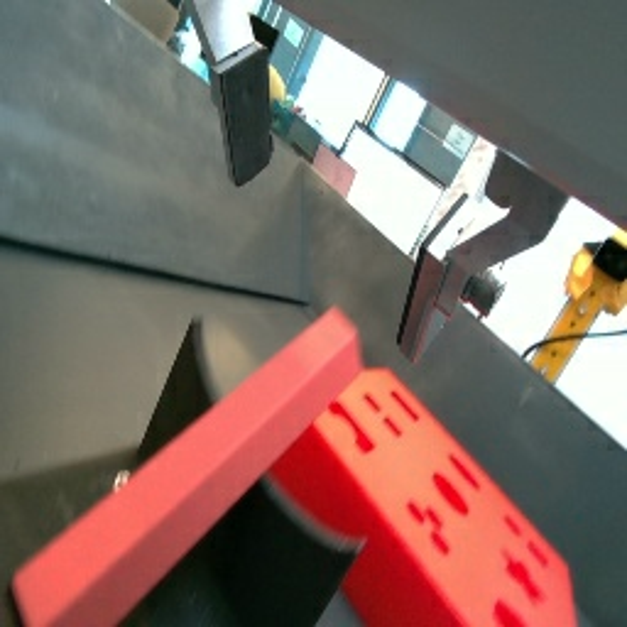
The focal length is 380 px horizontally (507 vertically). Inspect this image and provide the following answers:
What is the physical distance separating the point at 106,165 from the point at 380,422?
1.006 ft

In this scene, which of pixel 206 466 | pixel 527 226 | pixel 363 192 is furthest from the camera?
pixel 363 192

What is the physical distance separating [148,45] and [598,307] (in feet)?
2.04

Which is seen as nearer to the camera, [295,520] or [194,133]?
[295,520]

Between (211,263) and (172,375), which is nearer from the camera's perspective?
(172,375)

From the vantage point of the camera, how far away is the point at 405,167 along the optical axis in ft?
7.59

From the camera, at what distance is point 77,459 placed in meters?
0.20

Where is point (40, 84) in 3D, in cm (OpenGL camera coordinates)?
(-22.0, 14.2, -31.2)

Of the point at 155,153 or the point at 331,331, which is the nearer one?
the point at 331,331

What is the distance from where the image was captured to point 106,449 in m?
0.21

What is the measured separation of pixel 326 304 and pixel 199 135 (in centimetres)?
28.1

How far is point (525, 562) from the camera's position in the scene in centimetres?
31.1

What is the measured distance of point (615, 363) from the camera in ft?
8.42

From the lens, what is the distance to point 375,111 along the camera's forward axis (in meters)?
4.17

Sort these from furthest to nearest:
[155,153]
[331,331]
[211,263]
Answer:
1. [211,263]
2. [155,153]
3. [331,331]

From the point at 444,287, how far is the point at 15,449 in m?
0.20

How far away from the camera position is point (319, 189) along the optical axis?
0.68 m

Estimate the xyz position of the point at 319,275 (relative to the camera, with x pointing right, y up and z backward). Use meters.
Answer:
(0.022, 0.048, -0.651)

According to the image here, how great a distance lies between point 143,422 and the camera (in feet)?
0.80

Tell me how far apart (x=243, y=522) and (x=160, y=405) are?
0.07m

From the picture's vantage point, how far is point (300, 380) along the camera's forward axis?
0.568 feet

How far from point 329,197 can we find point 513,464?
1.367 ft

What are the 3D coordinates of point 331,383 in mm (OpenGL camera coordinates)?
(12, -25, -186)
